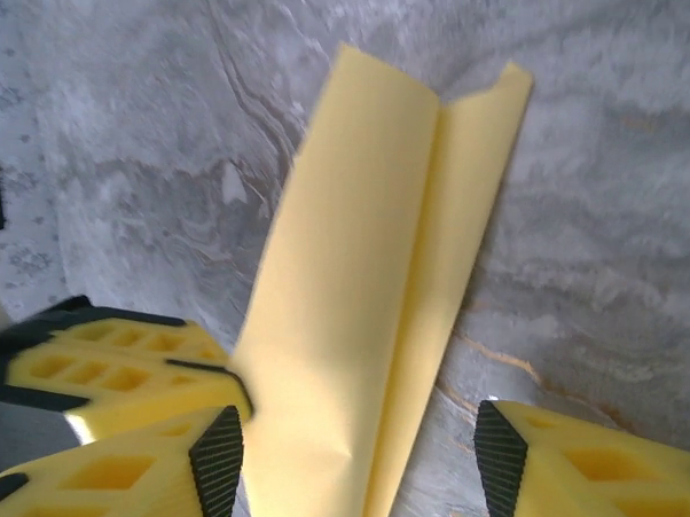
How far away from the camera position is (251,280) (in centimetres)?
19.0

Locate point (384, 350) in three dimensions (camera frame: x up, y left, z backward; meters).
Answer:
(-0.023, -0.010, -0.110)

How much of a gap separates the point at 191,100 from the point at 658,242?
197mm

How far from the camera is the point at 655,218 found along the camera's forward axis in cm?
7.4

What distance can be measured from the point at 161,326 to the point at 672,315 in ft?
0.448

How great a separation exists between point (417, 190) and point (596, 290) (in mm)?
41

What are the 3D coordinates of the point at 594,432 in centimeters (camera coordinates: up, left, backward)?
(-2.9, -4.1, -7.3)

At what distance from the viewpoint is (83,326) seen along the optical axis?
0.144 metres

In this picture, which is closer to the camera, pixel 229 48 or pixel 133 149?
pixel 229 48

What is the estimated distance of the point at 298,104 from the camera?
0.478 ft

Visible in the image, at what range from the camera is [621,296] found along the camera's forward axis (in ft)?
0.262

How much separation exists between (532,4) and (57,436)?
0.139m

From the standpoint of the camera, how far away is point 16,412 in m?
0.106

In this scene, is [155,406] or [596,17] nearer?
[596,17]

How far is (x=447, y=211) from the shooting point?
103 millimetres

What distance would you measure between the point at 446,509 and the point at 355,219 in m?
0.086

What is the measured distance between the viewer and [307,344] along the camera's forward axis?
10.8 centimetres

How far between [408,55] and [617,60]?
0.048 meters

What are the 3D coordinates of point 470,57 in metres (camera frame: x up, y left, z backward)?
(0.043, -0.027, -0.096)

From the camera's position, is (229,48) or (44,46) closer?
(229,48)

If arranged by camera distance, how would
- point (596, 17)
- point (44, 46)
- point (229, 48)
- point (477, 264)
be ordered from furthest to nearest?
point (44, 46) > point (229, 48) > point (477, 264) > point (596, 17)

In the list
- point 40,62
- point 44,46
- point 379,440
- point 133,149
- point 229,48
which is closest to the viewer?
point 379,440

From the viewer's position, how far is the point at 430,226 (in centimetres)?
10.6
